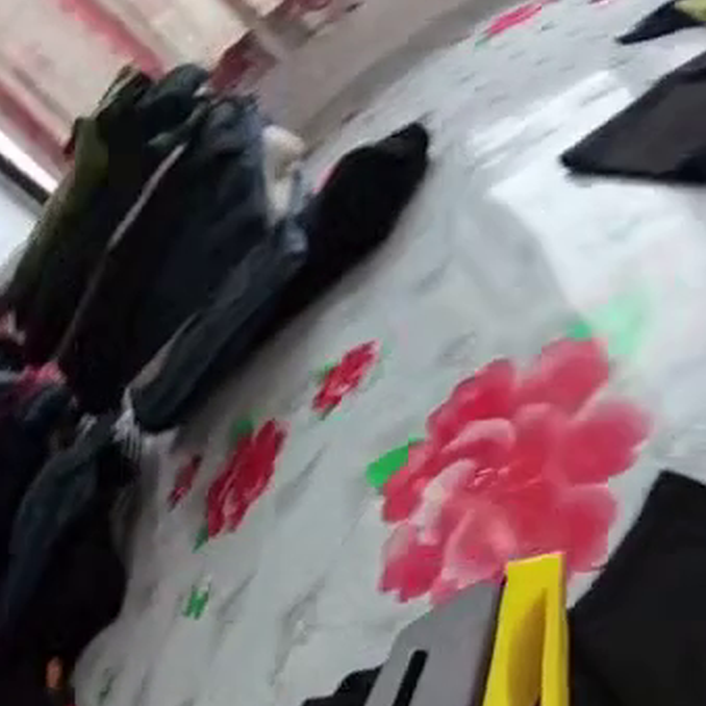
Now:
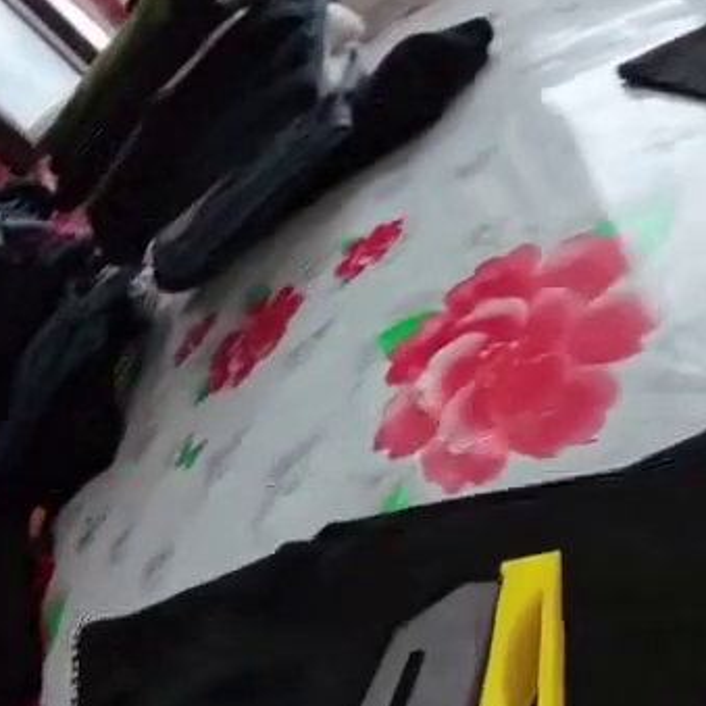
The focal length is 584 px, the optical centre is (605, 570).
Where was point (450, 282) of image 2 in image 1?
[431, 406]
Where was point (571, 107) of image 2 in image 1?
[520, 204]
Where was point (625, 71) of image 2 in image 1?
[568, 159]
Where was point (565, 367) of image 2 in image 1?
[559, 489]
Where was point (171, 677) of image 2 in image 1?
out of view
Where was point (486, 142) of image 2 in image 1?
[441, 252]
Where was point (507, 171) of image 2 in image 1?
[467, 281]
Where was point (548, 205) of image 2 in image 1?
[515, 313]
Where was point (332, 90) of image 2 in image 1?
[281, 217]
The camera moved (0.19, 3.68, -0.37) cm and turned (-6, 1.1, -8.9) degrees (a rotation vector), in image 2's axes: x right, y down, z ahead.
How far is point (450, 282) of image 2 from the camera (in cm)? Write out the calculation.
Same point in image 1: (431, 406)
Lens distortion: too large to triangulate
Depth by eye ≈ 45.6 cm
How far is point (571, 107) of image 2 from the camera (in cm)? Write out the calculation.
Same point in image 1: (520, 204)
Lens distortion: too large to triangulate
Depth by eye ≈ 51.9 cm
